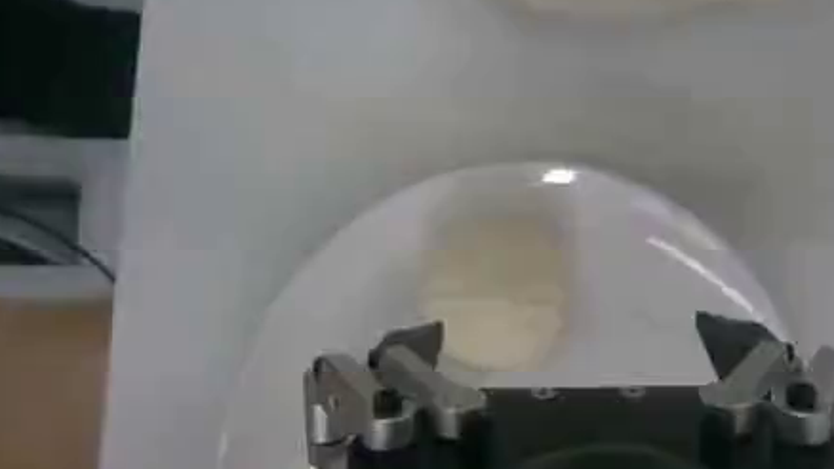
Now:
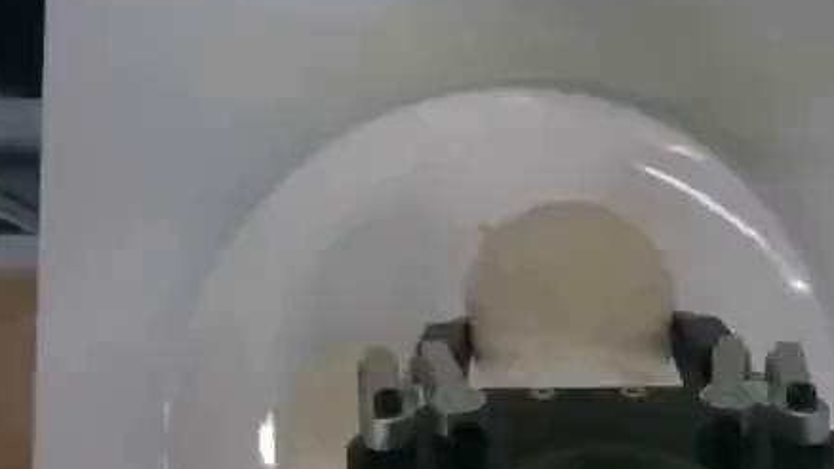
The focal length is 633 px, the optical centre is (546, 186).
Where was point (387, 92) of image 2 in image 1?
[422, 161]
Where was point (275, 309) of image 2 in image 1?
[319, 350]
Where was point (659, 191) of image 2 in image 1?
[657, 255]
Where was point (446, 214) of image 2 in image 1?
[471, 270]
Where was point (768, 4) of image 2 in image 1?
[755, 92]
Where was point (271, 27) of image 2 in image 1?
[324, 102]
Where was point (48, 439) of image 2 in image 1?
[112, 460]
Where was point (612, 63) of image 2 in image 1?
[618, 140]
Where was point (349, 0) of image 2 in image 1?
[392, 80]
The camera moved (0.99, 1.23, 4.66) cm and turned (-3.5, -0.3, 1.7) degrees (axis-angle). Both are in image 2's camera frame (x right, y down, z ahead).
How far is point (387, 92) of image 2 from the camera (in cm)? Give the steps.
Same point in image 1: (422, 161)
Lens distortion: small
Without the rotation = (422, 161) rotated by (3.5, 0.3, -1.7) degrees = (424, 126)
Disparity in x = 424 − 387 = 37 px
Pixels from centre = 424 − 546 = -122 px
Depth = (focal length × move right − pixels from centre × move ahead) ÷ disparity = (633 × 0.99 − (-122) × 4.66) ÷ 37 = (626.67 − (-568.52)) ÷ 37 = 1195.19 ÷ 37 = 32.3 cm
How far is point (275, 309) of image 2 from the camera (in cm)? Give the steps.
Same point in image 1: (319, 350)
Lens distortion: small
Without the rotation = (319, 350) rotated by (3.5, 0.3, -1.7) degrees = (330, 316)
Disparity in x = 330 − 275 = 55 px
Pixels from centre = 330 − 546 = -216 px
Depth = (focal length × move right − pixels from centre × move ahead) ÷ disparity = (633 × 0.99 − (-216) × 4.66) ÷ 55 = (626.67 − (-1006.56)) ÷ 55 = 1633.23 ÷ 55 = 29.7 cm
